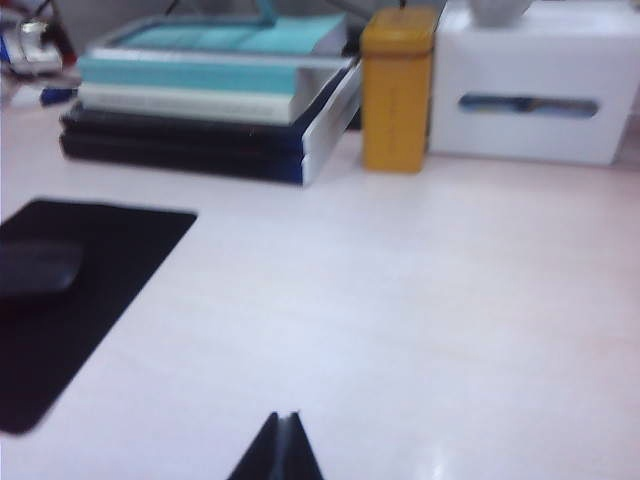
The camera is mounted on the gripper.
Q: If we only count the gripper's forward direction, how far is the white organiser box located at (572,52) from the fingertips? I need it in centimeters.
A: Around 35.0 centimetres.
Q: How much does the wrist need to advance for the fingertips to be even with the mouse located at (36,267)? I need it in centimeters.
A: Around 20.2 centimetres.
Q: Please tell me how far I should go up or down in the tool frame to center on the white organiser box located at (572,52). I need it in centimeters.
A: Up 1.5 centimetres.
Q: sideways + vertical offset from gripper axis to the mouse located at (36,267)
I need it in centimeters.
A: Left 20.3 centimetres, down 10.7 centimetres.
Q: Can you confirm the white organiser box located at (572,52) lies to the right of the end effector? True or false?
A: True.
